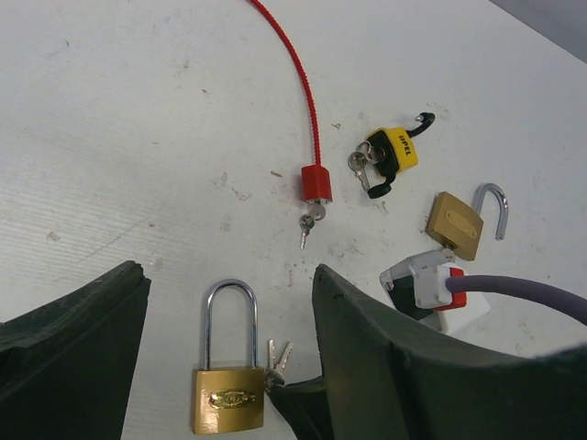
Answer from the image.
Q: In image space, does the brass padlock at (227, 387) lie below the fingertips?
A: Yep.
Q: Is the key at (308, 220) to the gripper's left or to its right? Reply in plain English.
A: I'd say right.
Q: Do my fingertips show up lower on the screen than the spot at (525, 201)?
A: Yep.
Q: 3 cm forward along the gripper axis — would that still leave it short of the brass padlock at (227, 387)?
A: Nope.
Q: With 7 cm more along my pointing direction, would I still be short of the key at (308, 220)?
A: Yep.
